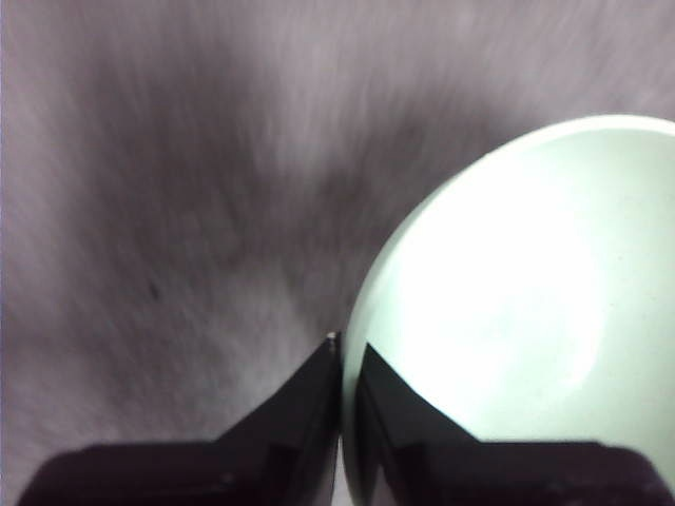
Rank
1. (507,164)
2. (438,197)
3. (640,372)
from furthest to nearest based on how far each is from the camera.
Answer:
(640,372), (507,164), (438,197)

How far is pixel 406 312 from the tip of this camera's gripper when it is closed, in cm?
2.0

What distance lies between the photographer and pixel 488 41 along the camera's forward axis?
8.86 inches

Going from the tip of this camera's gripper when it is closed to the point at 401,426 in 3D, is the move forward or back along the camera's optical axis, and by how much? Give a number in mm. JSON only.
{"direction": "back", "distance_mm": 49}

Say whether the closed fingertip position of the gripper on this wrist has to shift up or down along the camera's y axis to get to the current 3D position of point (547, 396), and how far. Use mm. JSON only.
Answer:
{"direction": "down", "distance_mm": 19}

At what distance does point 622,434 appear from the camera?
0.503 ft

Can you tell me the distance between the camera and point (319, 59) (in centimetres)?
20.4

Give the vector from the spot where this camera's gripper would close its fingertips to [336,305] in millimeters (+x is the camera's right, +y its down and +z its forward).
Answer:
(-3, -6, 61)

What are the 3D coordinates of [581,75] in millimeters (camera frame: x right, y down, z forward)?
(116, -88, 236)

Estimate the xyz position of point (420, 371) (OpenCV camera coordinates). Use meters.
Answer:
(0.022, 0.035, 0.141)

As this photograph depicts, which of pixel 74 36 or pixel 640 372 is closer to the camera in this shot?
pixel 640 372

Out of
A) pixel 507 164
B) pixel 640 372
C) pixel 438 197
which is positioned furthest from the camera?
pixel 640 372

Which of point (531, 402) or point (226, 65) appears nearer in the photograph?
point (531, 402)

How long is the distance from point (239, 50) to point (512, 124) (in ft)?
0.412

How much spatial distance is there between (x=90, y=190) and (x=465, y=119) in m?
0.158

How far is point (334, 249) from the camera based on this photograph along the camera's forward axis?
0.196 meters

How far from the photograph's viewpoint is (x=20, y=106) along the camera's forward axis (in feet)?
0.573

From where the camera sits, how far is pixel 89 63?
182mm

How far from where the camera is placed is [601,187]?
135 millimetres

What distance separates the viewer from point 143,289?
0.583 feet

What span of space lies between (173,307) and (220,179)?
5.2 cm

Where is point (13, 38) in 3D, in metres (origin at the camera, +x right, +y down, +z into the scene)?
(-0.123, -0.080, 0.176)

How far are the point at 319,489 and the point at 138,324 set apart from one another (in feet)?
0.359

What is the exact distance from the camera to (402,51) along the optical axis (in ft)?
0.701

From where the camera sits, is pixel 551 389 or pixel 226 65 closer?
pixel 551 389

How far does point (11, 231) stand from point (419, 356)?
0.148 meters

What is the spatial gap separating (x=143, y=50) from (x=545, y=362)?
186mm
